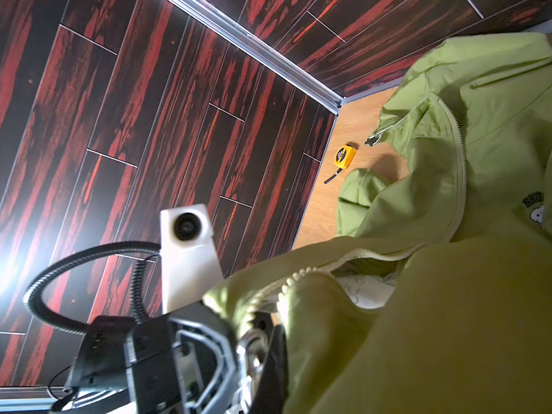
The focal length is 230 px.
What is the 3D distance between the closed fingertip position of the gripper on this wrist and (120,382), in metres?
0.190

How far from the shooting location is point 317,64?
0.656 metres

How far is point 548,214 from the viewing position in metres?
0.233

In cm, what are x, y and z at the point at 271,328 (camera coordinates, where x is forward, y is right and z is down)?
(11.1, -0.2, 5.5)

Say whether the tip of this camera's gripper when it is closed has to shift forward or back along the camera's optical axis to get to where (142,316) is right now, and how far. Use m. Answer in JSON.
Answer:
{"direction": "forward", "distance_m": 0.125}

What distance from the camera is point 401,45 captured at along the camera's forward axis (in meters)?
0.470

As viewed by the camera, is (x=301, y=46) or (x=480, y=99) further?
(x=301, y=46)

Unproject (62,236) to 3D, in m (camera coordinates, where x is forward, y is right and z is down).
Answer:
(0.598, -0.527, 0.069)

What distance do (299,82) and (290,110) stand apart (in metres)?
0.083

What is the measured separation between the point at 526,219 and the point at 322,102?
0.660 m

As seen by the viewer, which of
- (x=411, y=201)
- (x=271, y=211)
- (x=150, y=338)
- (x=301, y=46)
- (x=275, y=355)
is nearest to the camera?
(x=275, y=355)

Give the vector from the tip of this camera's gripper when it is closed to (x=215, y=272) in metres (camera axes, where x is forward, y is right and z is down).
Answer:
(0.105, -0.054, 0.002)

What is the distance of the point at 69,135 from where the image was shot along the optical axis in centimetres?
57.1

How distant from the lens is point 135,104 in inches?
23.94

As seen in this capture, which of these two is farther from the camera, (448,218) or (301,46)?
(301,46)

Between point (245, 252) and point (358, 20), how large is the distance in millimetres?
656

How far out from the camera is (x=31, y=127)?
0.545 m

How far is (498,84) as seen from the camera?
1.015ft

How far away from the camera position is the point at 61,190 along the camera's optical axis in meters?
0.582

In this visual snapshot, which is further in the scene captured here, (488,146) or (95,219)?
(95,219)

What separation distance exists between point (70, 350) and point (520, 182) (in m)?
0.999

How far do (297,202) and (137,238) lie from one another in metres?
0.504

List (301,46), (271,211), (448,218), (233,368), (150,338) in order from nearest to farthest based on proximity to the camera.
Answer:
(233,368) → (150,338) → (448,218) → (301,46) → (271,211)

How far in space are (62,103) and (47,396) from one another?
683mm

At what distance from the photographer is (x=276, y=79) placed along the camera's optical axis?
2.408 ft

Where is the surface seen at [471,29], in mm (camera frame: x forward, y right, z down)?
(381, 338, -288)

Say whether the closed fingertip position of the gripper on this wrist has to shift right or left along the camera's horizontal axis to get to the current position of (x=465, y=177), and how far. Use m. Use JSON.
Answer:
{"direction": "right", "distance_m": 0.261}
